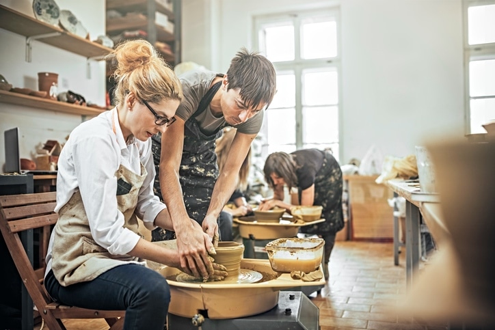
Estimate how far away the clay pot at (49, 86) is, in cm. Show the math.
Opposite edges: (48, 72), (48, 97)
Physical size ≈ 19.6 cm
Apparent size = 97 - 72 = 25 px
Focal length ≈ 440 px
Depth = focal length * physical size / apparent size = 440 * 19.6 / 25 = 345.0 cm
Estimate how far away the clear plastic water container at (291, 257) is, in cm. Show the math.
Opposite edges: (265, 249), (323, 249)
Physical size ≈ 18.1 cm
Apparent size = 323 - 265 = 58 px
Depth = focal length * physical size / apparent size = 440 * 18.1 / 58 = 137.3 cm
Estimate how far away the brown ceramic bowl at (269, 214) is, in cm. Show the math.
Opposite edges: (253, 212), (285, 212)
Physical size ≈ 19.9 cm
Apparent size = 285 - 253 = 32 px
Depth = focal length * physical size / apparent size = 440 * 19.9 / 32 = 273.6 cm
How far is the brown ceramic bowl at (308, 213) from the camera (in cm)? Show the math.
Opposite edges: (290, 213), (322, 212)
Physical size ≈ 20.1 cm
Apparent size = sqrt((322 - 290)^2 + (213 - 212)^2) = 32 px
Depth = focal length * physical size / apparent size = 440 * 20.1 / 32 = 276.4 cm
